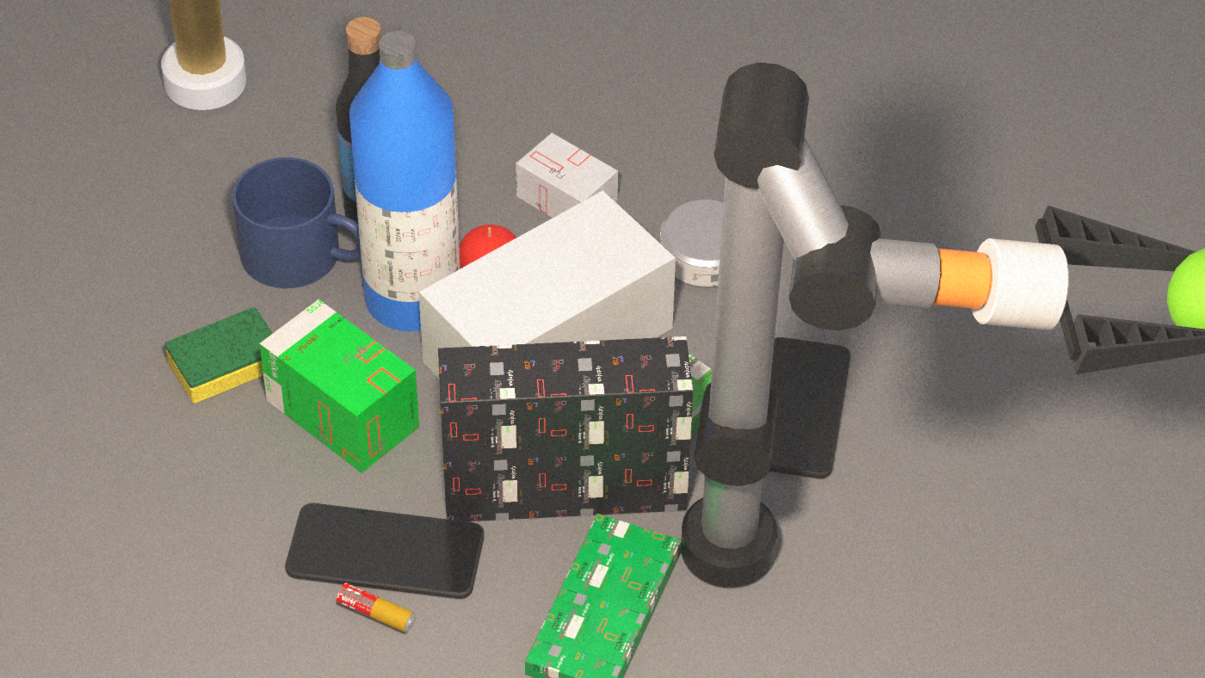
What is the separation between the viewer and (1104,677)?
88.75 inches

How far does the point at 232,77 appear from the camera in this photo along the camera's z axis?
104.84 inches

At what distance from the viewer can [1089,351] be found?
6.394 feet

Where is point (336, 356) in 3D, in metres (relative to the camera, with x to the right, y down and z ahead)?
(-0.228, 0.015, 2.370)

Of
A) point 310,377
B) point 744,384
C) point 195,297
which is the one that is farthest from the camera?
point 195,297

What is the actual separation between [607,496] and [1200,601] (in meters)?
0.502

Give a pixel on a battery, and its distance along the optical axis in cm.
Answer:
[375, 607], 227.2 cm

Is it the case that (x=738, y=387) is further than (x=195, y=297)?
No

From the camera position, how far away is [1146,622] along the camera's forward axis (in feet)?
7.515

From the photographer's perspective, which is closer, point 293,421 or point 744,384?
point 744,384

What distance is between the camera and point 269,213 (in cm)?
257.2

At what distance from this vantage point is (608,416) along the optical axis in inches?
88.97

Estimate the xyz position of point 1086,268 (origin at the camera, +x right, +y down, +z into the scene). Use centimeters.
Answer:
(44.6, -6.5, 255.2)

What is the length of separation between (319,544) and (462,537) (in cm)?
12.0

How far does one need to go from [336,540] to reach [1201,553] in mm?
729

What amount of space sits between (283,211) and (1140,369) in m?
0.798

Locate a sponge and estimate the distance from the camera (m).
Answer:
(219, 354), 2.437 m

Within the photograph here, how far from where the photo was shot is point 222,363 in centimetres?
243.0

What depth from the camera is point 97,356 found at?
8.105ft
